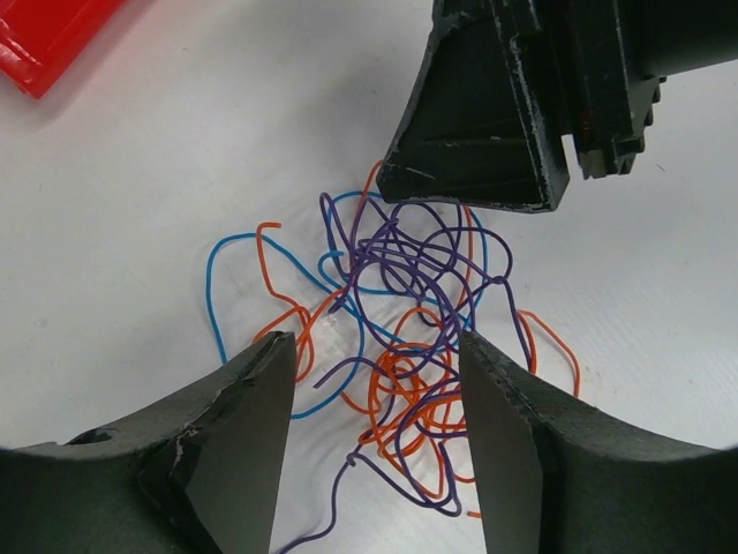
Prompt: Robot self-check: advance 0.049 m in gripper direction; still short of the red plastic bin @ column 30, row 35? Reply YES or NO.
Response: YES

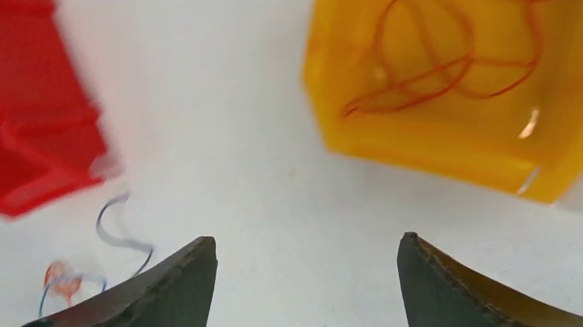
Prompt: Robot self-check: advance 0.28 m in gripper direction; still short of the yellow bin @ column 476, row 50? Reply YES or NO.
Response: NO

